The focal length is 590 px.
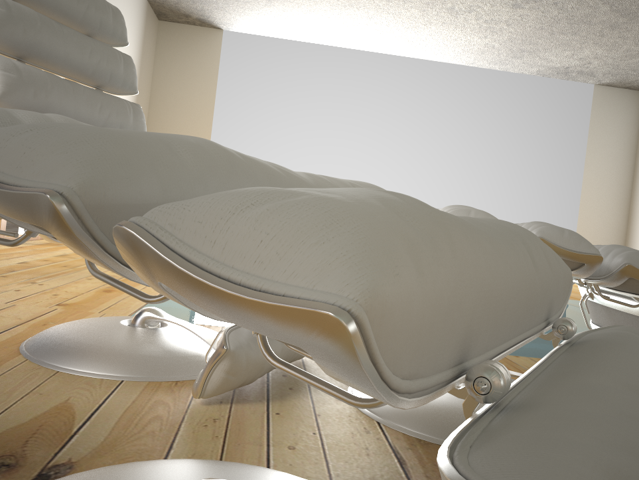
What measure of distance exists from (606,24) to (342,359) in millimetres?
6034

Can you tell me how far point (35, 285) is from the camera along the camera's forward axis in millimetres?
2275

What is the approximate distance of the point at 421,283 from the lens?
254 mm

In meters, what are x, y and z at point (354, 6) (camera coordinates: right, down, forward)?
(0.33, -2.23, 5.56)

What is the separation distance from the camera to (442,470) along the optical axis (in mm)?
211

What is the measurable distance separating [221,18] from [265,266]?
670 cm

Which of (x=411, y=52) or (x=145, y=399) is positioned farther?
(x=411, y=52)

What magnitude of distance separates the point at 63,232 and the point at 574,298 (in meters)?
4.94

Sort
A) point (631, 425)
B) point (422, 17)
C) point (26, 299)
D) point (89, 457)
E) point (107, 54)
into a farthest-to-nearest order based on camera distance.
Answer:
point (422, 17) → point (26, 299) → point (107, 54) → point (89, 457) → point (631, 425)

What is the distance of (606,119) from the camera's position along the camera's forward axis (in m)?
7.22

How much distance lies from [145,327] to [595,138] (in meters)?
7.07

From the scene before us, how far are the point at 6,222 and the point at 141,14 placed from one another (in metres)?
3.02

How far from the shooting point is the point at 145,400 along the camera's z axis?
1122 mm

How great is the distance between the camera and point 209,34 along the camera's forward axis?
6.77 metres

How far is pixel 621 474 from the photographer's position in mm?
212

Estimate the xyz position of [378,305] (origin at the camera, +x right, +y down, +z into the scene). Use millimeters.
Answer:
(21, 23, 210)

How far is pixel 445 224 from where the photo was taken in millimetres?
316

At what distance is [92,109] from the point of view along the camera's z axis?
61.8 inches

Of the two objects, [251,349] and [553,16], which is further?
[553,16]

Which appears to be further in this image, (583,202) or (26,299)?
(583,202)

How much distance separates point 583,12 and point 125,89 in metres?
4.62

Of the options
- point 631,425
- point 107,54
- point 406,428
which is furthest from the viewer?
point 107,54

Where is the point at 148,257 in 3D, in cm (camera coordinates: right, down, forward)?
(-7, 1, 25)
